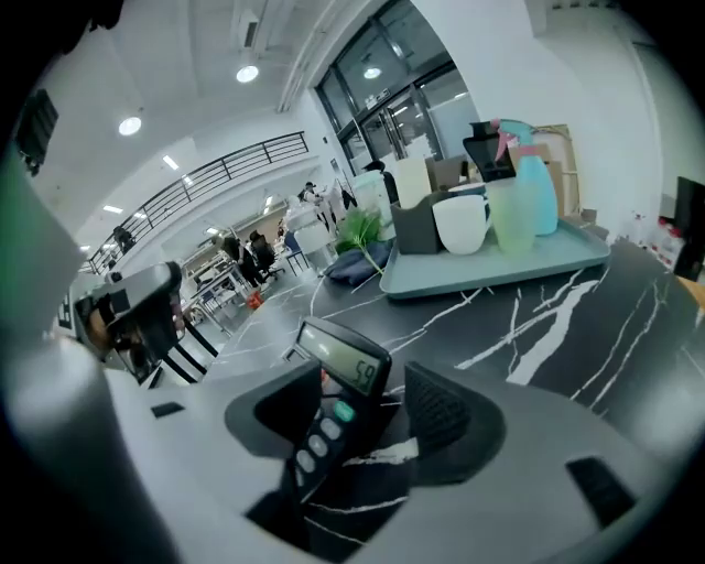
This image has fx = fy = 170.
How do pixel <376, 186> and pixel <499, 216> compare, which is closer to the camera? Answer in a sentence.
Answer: It looks like pixel <499, 216> is nearer.
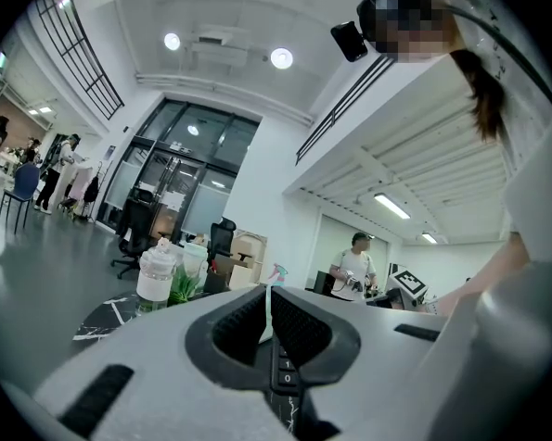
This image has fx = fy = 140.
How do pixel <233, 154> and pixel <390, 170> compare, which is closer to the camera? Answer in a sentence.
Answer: It looks like pixel <390, 170> is nearer.
